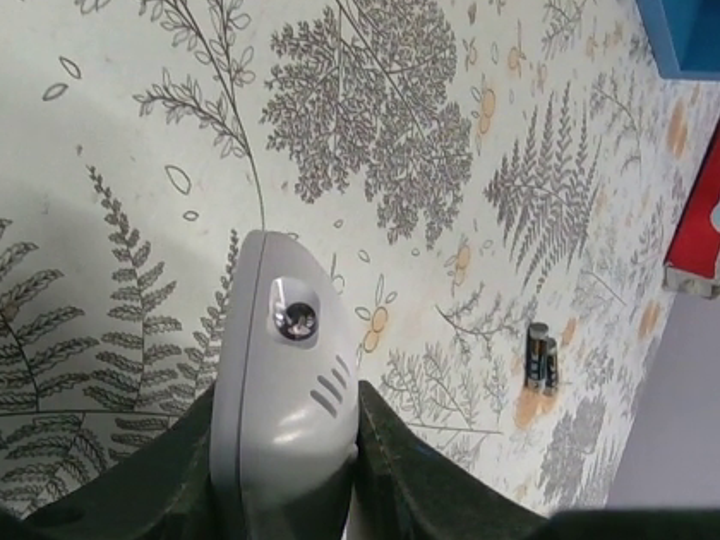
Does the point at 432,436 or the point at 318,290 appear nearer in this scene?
the point at 318,290

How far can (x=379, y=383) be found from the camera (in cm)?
24.2

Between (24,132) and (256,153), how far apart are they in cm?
6.0

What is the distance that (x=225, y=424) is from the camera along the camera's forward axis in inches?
3.59

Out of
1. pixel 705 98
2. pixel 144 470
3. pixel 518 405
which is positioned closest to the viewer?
pixel 144 470

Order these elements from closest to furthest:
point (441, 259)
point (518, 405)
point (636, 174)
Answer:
point (441, 259) < point (518, 405) < point (636, 174)

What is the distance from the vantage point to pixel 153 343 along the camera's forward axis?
0.490ft

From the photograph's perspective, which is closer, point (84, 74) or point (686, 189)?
point (84, 74)

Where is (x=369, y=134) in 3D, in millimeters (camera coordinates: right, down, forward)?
(2, -40, 203)

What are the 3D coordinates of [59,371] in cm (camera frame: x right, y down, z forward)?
(-6.1, 2.0, 13.0)

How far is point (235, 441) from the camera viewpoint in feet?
0.297

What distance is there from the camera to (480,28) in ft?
0.804

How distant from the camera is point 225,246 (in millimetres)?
163

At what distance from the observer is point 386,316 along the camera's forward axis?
235 mm

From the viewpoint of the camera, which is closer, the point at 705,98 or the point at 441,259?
the point at 441,259

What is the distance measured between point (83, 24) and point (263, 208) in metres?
0.063

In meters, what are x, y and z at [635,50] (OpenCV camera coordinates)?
(0.156, -0.124, 0.403)

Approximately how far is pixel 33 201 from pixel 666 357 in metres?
0.758

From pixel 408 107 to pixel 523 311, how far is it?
0.546ft

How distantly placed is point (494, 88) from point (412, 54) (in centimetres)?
6.3

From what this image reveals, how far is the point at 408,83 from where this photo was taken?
0.214 metres

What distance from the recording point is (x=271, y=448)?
92 millimetres

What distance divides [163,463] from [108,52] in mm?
79
